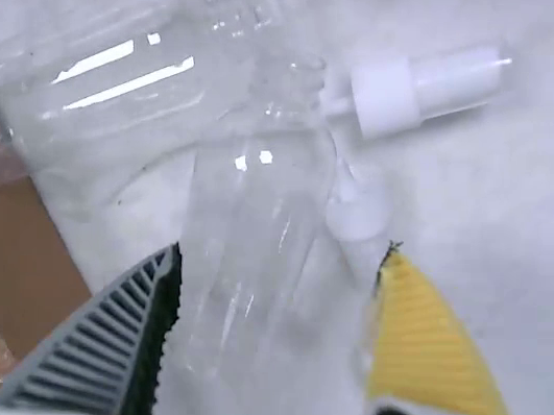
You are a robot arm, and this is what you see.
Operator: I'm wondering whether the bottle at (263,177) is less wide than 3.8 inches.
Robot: Yes
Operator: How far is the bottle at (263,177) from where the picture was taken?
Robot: 0.179 metres
